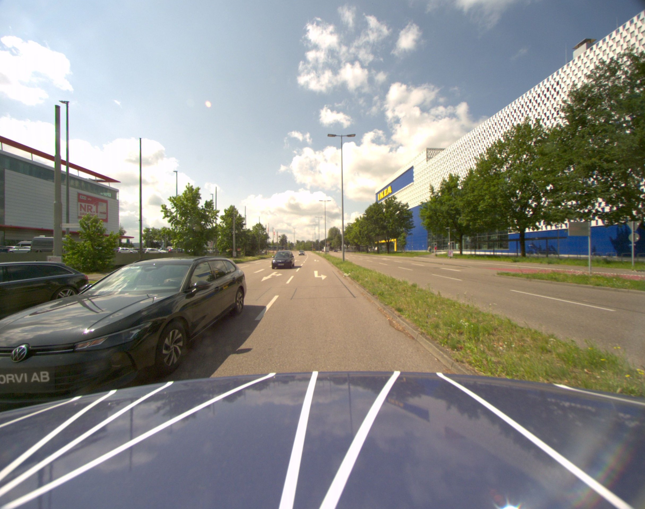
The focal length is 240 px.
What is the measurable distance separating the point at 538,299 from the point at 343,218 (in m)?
16.1

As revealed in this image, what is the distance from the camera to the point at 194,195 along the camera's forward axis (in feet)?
104

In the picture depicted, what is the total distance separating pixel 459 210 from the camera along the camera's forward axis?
125 ft

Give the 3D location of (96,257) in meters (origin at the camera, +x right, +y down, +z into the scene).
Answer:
(-15.91, 0.25, 16.50)

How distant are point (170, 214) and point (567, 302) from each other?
35293mm

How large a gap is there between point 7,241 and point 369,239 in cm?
9383

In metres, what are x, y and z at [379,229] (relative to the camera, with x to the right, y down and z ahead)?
(13.97, -6.18, 60.64)

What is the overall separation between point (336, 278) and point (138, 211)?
1856cm

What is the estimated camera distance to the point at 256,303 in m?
7.78

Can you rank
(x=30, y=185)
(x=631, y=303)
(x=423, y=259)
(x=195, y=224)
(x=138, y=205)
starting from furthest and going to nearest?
(x=30, y=185) → (x=423, y=259) → (x=195, y=224) → (x=138, y=205) → (x=631, y=303)

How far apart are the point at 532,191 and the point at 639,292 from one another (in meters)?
22.2

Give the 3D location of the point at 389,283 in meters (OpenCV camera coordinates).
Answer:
(2.71, 1.19, 10.01)

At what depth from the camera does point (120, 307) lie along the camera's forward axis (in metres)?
3.24

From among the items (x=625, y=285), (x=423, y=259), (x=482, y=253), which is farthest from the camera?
(x=482, y=253)

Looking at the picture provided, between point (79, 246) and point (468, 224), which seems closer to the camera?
point (79, 246)

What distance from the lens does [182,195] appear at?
32020 millimetres

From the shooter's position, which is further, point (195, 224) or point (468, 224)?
point (468, 224)

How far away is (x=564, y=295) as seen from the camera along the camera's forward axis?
8729mm

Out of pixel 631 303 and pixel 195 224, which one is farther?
pixel 195 224

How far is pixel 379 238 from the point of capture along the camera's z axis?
7335 centimetres

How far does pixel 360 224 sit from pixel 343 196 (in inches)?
2107

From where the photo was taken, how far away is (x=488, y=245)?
172 ft

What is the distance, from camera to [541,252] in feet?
135
